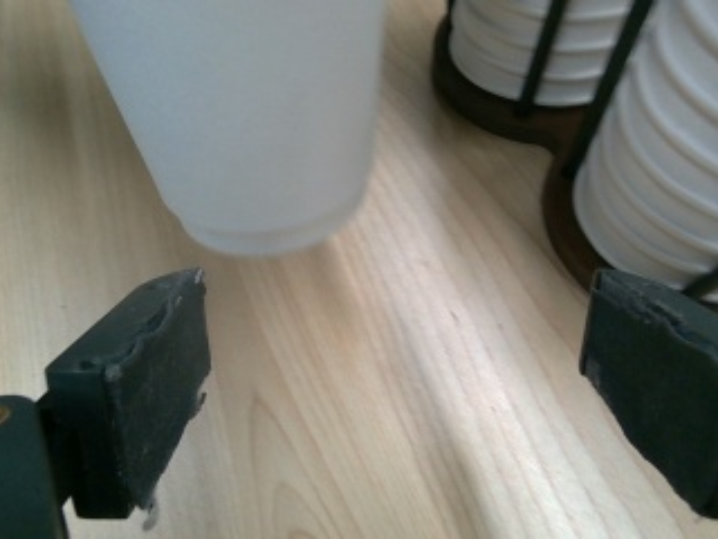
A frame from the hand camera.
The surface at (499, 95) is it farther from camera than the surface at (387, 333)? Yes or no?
yes
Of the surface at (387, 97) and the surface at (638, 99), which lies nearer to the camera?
the surface at (638, 99)
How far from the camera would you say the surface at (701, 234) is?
about 14.2 centimeters
